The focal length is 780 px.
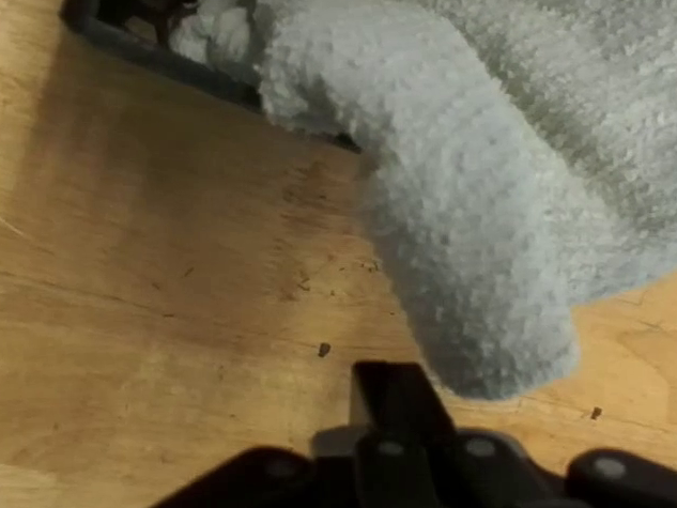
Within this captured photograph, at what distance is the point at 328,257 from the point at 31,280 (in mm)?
118

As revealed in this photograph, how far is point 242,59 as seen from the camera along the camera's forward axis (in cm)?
19.7

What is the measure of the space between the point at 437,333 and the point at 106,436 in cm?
21.1

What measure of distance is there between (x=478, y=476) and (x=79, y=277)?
0.218 m

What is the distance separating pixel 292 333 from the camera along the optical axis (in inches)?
12.79

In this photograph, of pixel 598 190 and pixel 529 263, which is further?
pixel 598 190

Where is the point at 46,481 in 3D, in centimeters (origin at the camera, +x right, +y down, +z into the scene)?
(-12.1, 9.4, 30.8)

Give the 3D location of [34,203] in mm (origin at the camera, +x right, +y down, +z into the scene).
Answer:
(-113, -19, 282)

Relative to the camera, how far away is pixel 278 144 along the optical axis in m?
0.305

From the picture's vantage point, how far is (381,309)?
33.4 cm

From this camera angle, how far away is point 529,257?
0.458 feet

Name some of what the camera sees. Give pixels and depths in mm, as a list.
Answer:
- white towel (586, 111): 184 mm

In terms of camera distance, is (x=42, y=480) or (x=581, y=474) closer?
(x=581, y=474)

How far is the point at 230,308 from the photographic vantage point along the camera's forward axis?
315mm

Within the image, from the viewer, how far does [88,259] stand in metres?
0.293

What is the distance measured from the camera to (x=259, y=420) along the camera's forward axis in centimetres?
33.0

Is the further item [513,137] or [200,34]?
[200,34]

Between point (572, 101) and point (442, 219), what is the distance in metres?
0.065
